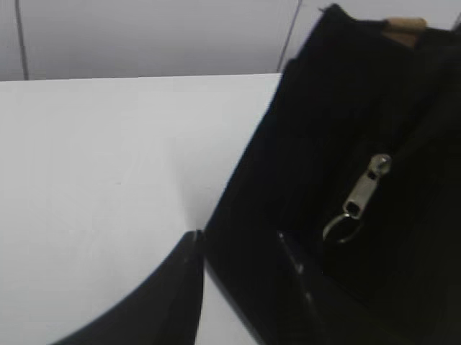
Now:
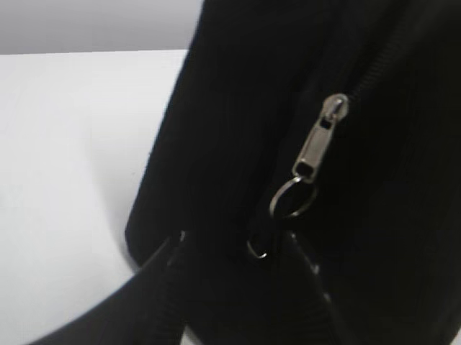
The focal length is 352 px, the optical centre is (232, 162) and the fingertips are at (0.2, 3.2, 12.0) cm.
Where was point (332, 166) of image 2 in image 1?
[374, 209]
